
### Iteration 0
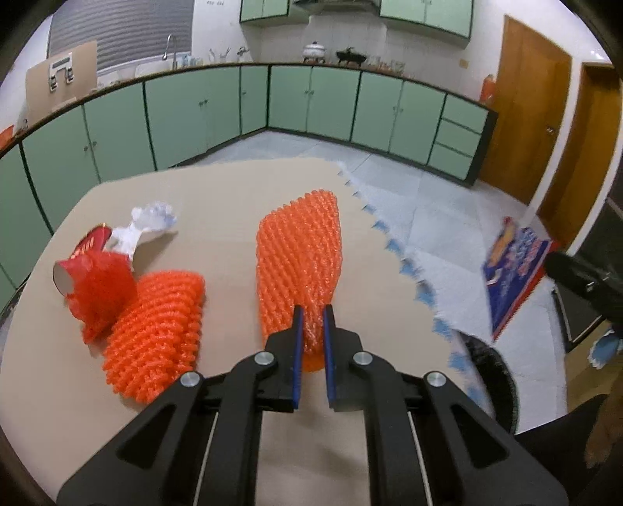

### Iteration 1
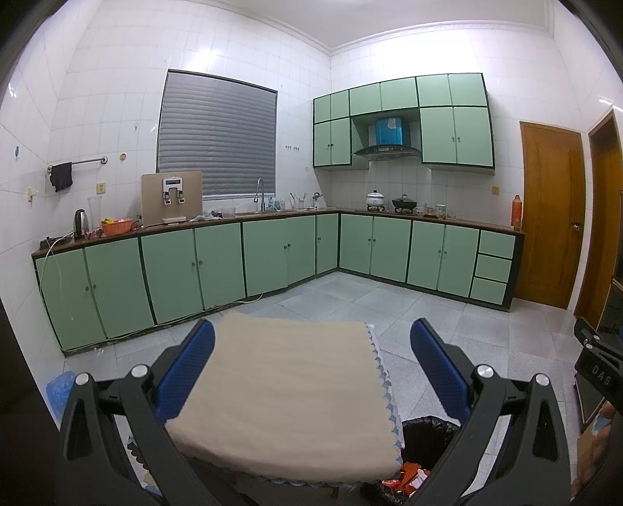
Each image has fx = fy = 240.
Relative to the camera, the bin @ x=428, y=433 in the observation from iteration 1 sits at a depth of 546 millimeters.
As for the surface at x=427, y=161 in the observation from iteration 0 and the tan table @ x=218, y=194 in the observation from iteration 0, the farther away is the surface at x=427, y=161 in the observation from iteration 0.
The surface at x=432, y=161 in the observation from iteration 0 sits 1807 millimeters from the camera.
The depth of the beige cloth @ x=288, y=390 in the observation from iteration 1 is 523 millimeters.
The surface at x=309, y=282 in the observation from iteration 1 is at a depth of 2754 millimeters.
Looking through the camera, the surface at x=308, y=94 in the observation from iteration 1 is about 2943 millimeters away.
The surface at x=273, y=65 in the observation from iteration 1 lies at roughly 2422 millimeters from the camera.
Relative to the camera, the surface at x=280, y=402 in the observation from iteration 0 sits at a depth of 65 millimeters.
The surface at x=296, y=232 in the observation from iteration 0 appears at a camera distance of 163 millimeters.
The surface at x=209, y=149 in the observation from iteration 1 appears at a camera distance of 2110 millimeters.
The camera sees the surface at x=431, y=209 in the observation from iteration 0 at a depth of 1392 millimeters.
